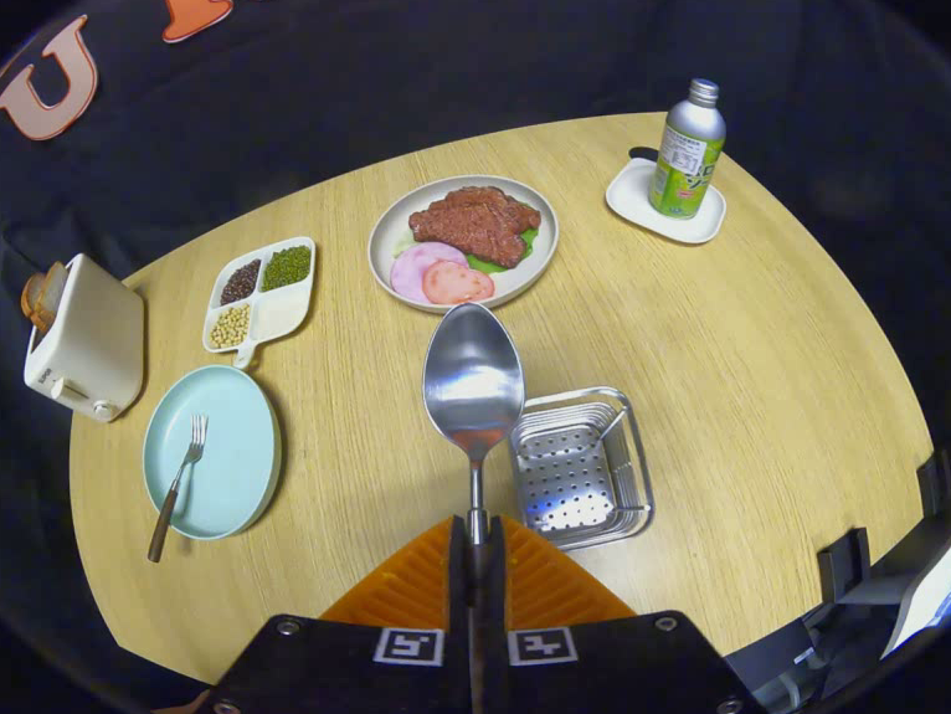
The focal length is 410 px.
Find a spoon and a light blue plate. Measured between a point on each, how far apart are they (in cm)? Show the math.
Spoon: pixel (471, 363), depth ≈ 16.4 cm
Light blue plate: pixel (227, 484), depth ≈ 33.8 cm
Gap across the image ≈ 29.0 cm
Depth gap = 33.8 - 16.4 = 17.4 cm
Distance = √(gap across the image² + depth gap²) = √(29.0² + 17.4²) = 33.8 cm
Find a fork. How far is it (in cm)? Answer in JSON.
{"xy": [200, 422], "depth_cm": 37.5}
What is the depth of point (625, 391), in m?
0.336
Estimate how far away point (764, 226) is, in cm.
39.2
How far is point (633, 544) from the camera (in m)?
0.275
